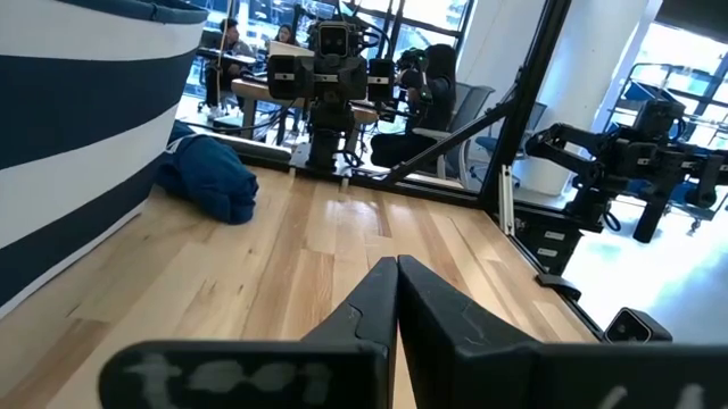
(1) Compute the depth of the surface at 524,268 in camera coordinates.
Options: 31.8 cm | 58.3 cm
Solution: 58.3 cm
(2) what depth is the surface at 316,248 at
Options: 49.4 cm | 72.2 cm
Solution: 49.4 cm
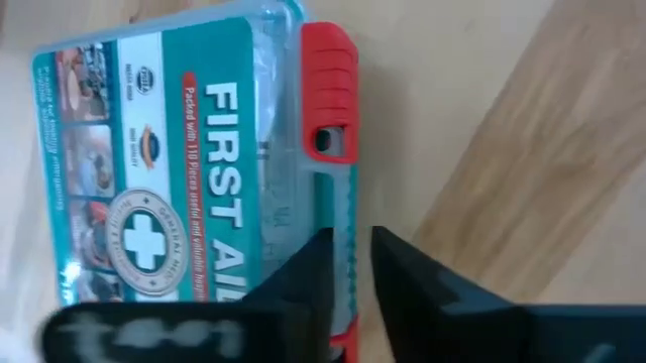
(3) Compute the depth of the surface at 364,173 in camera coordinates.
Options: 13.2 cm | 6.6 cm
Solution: 13.2 cm
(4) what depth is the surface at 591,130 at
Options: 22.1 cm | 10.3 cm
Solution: 10.3 cm
